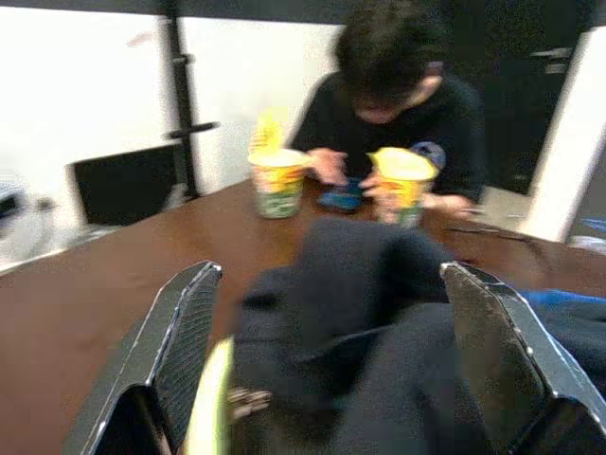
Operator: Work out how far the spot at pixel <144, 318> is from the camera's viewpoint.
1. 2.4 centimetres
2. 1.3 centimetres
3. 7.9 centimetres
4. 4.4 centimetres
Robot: 3
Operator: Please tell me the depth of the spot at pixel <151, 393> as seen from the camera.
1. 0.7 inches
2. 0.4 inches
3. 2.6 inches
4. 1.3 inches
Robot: 3
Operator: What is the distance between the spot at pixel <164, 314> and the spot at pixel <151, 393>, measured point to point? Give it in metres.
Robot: 0.017 metres
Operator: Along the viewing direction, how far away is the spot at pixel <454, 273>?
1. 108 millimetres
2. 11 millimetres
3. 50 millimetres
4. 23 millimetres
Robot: 1
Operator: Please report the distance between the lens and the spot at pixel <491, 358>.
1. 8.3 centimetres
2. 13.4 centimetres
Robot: 1
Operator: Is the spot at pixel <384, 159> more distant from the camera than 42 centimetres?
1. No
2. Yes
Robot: 2
